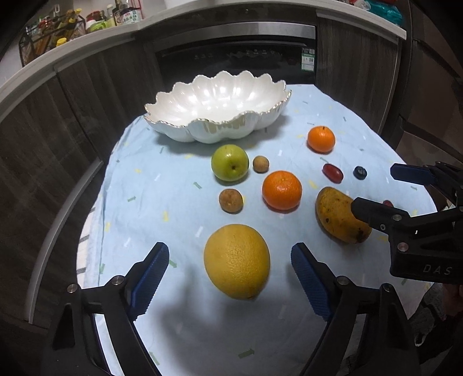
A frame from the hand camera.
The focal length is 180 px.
Operator: With the camera at the origin and axes x right, y down, z forward, what are the coordinates of the green apple in inches?
Robot: (0.1, -1.7, 8.2)
Operator: Where in 3D space is the large yellow citrus, relative to the camera? Use the camera axes x right, y down, z forward and give the answer in inches.
Robot: (0.2, 1.6, 4.7)
